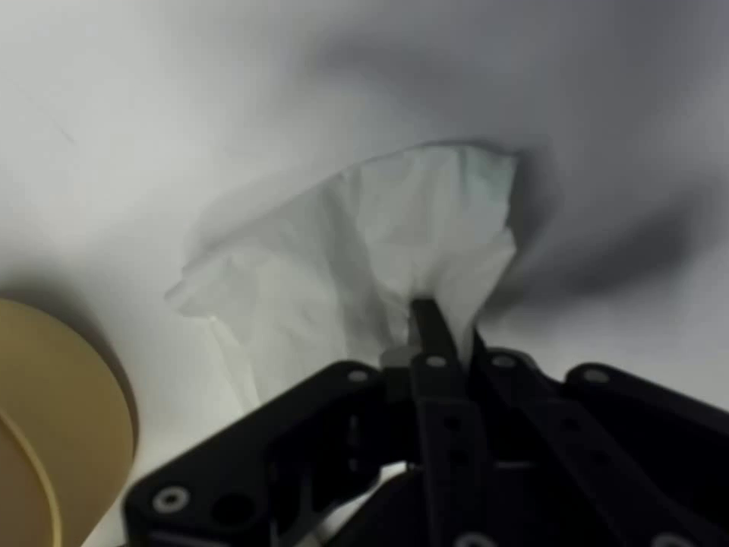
Q1. Quick one: depth of the spot at pixel (489, 272)?
A1. about 161 mm

Q2. Is the white napkin at (298, 280) at a shallower depth than the spot at pixel (193, 450)?
A2. nope

Q3. Between the spot at pixel (528, 365) and the spot at pixel (531, 268), what's closest to the camera?
A3. the spot at pixel (528, 365)

Q4. Would you say the glossy white table at (33, 175) or the spot at pixel (264, 479) is farther from the camera?
A4. the glossy white table at (33, 175)

Q5. Give the depth of the spot at pixel (680, 140) relative to the camera.
A5. about 159 mm

Q6. How far is the spot at pixel (264, 479) located from the spot at pixel (680, 140)?
A6. about 143 mm

Q7. Check: the spot at pixel (366, 45) nearer than 300 mm to camera?
A7. yep

